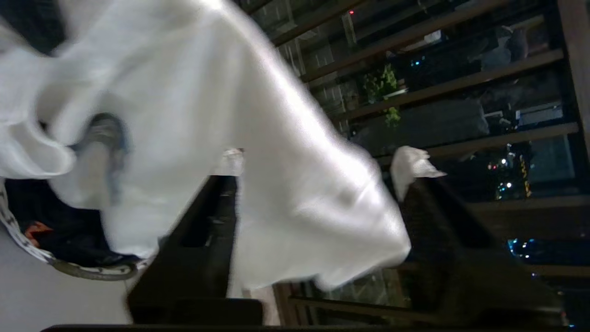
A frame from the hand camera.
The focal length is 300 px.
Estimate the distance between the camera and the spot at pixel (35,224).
I'd estimate 19.2 inches.
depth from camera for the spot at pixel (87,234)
Roughly 20.9 inches.
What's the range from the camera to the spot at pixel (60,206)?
Estimated at 20.1 inches.
